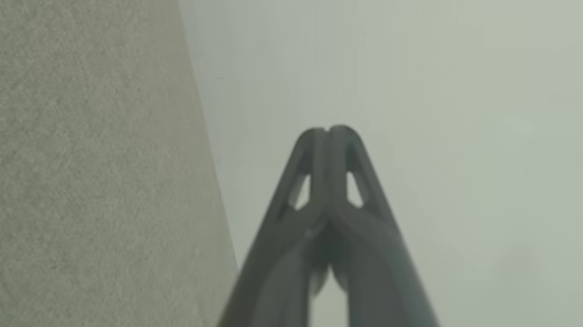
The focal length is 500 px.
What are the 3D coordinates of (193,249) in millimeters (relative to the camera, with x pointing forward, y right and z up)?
(400, -73, -64)

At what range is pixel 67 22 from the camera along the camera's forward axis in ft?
0.764

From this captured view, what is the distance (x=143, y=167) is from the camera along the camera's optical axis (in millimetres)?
311

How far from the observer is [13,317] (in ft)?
0.699

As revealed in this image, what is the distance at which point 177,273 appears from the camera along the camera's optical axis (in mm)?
369

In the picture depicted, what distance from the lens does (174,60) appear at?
354 mm

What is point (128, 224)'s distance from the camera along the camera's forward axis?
0.297 metres

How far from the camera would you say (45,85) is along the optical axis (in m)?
0.221

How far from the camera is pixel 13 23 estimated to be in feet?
0.654

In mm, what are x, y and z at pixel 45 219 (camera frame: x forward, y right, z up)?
(227, -103, -23)

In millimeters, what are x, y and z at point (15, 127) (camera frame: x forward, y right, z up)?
(205, -106, 15)

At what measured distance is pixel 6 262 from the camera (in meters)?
0.208
